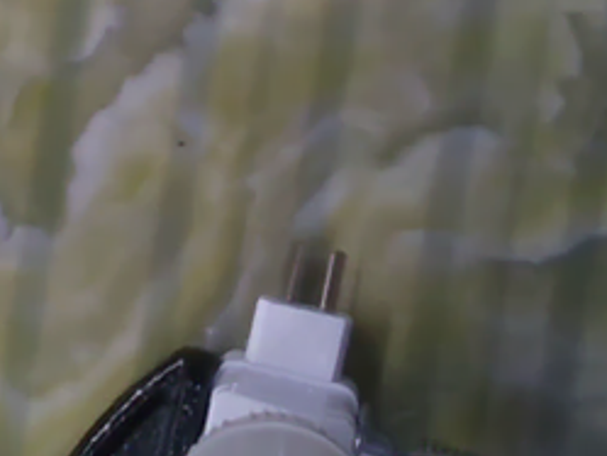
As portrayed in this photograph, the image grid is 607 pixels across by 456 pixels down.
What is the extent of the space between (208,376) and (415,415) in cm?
6.5

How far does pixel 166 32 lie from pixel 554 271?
0.135 meters

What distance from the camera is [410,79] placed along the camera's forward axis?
324mm

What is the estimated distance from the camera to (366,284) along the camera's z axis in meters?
0.330

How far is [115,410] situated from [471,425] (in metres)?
0.105

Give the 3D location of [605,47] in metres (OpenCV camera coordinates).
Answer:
(0.088, -0.053, 0.323)

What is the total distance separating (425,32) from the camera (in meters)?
0.323

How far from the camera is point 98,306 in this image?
0.332 metres

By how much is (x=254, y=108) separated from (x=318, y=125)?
20 millimetres

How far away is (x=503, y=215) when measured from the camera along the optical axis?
328 mm

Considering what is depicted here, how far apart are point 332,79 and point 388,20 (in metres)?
0.024

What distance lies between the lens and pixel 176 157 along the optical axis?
32.8cm

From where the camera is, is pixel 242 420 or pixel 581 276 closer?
pixel 242 420

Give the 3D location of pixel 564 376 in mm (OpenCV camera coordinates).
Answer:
(77, 44, 331)

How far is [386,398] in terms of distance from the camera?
1.093 ft

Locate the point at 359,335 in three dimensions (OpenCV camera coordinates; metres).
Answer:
(0.017, 0.032, 0.332)

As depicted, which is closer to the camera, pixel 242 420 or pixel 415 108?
pixel 242 420

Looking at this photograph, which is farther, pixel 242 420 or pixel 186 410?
pixel 186 410

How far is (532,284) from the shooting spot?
0.329 meters

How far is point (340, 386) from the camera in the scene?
0.312m
